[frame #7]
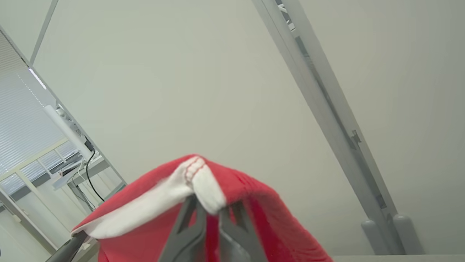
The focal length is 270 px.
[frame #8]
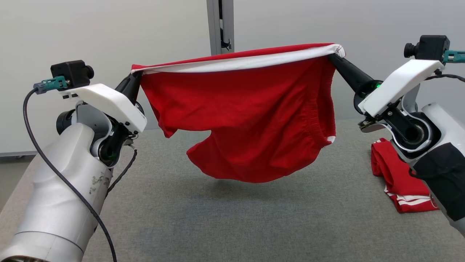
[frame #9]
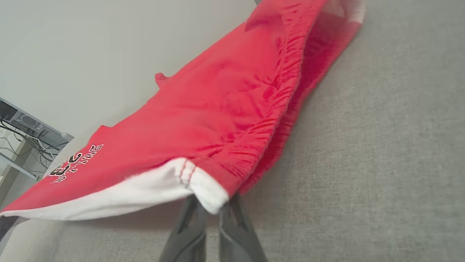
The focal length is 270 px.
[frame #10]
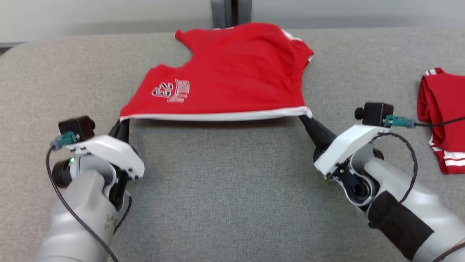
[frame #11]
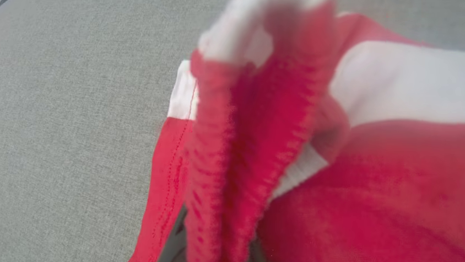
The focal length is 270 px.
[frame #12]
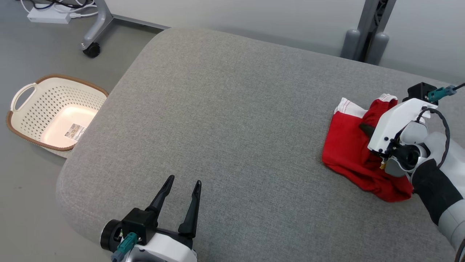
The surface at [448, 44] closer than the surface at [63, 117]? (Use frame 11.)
yes
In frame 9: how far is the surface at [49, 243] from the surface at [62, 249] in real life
Around 5 cm.
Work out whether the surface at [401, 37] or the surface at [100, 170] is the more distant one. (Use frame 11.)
Looks like the surface at [100, 170].
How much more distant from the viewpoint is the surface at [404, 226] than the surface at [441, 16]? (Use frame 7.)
Looks like 19 cm.
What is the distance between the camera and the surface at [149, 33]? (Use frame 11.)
Depth: 20 cm.
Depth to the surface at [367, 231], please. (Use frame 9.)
The surface at [367, 231] sits about 12 cm away.
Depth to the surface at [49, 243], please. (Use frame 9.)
I'd say 33 cm.
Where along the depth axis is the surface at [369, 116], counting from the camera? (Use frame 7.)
I'd say 60 cm.
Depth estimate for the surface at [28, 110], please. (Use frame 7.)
Its depth is about 206 cm.
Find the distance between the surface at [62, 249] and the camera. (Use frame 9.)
I'd say 30 cm.
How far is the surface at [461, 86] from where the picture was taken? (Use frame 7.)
Looks like 50 cm.
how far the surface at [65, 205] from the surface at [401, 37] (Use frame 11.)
roughly 21 cm
